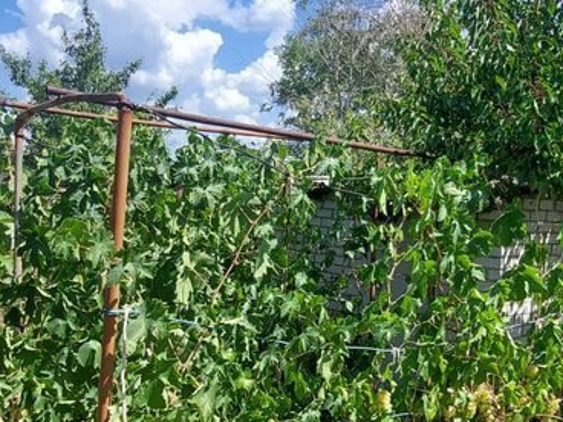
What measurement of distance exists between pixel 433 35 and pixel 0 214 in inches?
139

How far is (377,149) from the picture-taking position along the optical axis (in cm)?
330

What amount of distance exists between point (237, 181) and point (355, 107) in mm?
13695

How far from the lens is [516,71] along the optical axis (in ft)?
13.6

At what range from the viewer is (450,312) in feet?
9.13

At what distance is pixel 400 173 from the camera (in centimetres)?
294

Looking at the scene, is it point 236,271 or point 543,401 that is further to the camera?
point 543,401

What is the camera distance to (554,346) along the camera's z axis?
307 centimetres

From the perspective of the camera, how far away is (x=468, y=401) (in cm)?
297

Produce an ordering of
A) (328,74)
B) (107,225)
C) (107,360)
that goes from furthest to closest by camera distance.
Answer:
(328,74) → (107,225) → (107,360)

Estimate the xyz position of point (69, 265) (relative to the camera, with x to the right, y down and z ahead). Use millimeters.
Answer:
(-671, 182, 2070)

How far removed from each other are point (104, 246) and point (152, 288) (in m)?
0.25

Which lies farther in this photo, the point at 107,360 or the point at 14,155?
the point at 14,155

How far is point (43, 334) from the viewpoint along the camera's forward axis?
2.08 meters

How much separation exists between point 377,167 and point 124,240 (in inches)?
54.9

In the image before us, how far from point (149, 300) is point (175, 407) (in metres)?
0.34

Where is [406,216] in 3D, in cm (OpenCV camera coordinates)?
(58, 4, 305)

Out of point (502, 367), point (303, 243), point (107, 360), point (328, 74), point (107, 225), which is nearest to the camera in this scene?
point (107, 360)

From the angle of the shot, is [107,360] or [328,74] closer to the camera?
[107,360]

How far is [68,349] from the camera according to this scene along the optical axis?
1995 mm

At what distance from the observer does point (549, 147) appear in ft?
12.7

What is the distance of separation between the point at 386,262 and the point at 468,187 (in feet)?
2.56

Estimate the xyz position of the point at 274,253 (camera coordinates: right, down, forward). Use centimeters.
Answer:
(-3, 18, 254)
